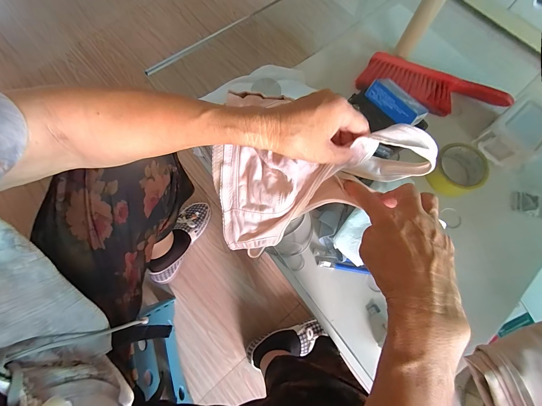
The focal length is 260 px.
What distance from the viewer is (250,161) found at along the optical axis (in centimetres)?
32.7

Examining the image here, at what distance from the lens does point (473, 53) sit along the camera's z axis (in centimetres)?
110.2

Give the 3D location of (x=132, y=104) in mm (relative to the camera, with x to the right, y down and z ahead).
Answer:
(-136, -97, 254)

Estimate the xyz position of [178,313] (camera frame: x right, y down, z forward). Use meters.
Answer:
(-0.249, 0.297, 0.695)

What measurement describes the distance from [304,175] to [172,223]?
0.978 feet

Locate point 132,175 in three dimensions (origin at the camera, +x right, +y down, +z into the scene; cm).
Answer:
(-17.7, -3.5, 33.1)

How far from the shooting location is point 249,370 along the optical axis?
0.661 metres

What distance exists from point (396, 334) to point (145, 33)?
4.096ft

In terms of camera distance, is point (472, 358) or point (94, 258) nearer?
point (472, 358)

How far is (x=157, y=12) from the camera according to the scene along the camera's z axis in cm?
102.8

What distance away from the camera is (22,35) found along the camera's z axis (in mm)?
1068

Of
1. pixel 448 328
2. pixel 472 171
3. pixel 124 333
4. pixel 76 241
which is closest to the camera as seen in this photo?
pixel 448 328

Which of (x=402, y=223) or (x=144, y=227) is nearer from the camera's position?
(x=402, y=223)

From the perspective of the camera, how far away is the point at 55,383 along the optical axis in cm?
20.9

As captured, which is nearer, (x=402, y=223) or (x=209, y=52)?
(x=402, y=223)

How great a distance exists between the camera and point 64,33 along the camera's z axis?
1033mm

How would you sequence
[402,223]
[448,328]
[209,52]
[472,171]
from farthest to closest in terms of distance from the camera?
[209,52] > [472,171] > [402,223] > [448,328]

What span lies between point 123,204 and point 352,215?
13.61 inches

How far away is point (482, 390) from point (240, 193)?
12.88 inches

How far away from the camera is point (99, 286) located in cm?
36.0

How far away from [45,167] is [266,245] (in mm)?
248

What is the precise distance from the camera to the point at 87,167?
30.2cm

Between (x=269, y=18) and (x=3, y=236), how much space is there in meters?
1.018
